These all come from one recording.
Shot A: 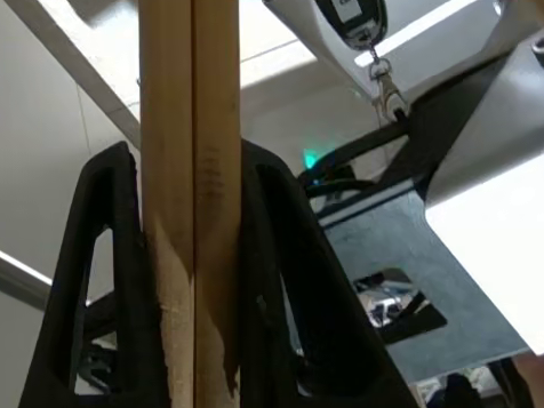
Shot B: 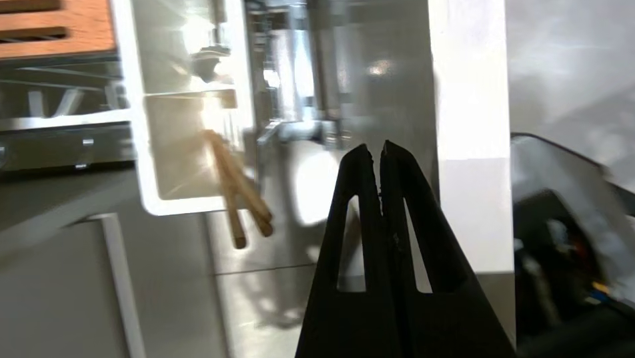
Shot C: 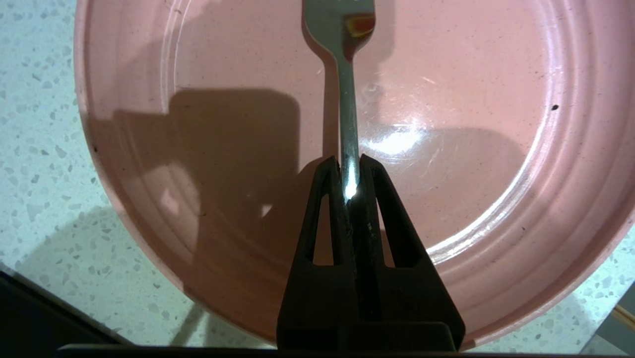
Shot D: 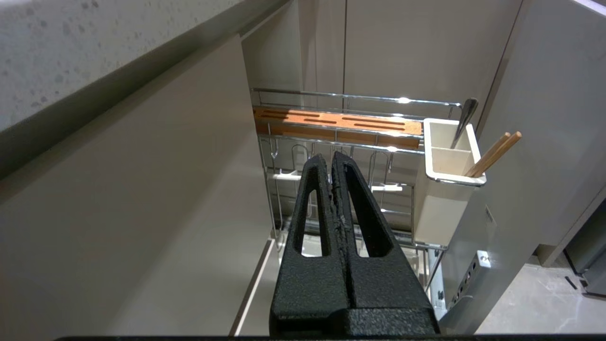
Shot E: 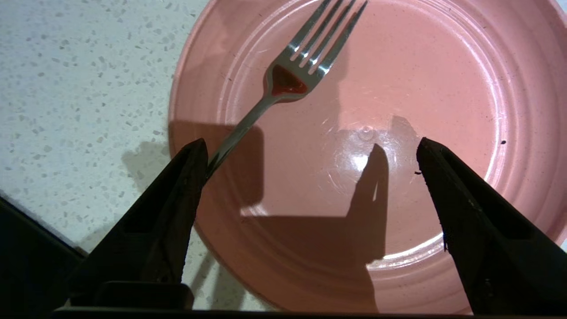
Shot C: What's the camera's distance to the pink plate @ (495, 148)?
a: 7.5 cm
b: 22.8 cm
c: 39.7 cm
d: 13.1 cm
d
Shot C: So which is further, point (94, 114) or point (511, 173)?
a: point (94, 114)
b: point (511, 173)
b
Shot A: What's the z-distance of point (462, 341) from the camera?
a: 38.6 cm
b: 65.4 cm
a
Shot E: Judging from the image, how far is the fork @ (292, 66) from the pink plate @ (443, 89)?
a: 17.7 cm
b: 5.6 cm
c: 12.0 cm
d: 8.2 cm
d
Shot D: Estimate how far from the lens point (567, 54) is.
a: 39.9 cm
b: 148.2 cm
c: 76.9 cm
a
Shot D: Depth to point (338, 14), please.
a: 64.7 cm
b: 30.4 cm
a
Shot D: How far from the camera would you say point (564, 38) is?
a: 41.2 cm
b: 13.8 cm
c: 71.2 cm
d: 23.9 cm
a
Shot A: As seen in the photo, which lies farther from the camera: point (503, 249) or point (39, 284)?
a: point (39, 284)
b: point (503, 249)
a
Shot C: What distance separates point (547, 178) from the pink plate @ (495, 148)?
2.3 cm
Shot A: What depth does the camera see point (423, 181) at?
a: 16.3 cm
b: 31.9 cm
b
